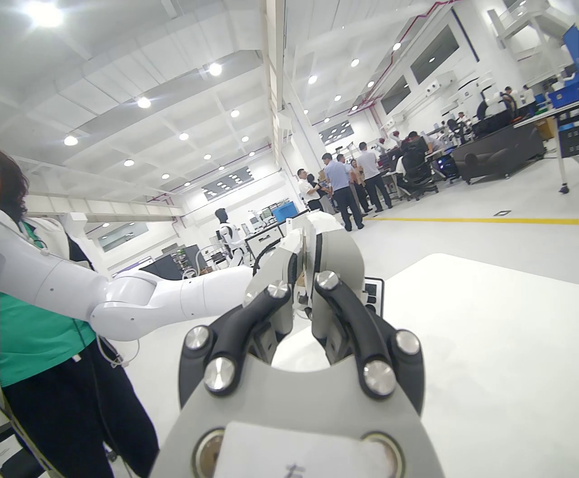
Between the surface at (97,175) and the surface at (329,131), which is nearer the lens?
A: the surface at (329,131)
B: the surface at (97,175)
B
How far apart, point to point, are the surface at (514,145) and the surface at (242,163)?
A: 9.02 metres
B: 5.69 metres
B
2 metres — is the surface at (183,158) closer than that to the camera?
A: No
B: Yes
A
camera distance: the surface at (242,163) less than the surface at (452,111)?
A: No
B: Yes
A
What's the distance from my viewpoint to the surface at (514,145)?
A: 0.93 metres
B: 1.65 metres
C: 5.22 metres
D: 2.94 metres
D
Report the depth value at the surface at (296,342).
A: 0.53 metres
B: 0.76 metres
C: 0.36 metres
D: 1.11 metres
A
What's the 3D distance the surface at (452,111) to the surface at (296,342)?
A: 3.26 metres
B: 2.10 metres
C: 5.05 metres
C
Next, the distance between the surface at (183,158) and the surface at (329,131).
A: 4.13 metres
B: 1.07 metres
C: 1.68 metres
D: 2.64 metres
A
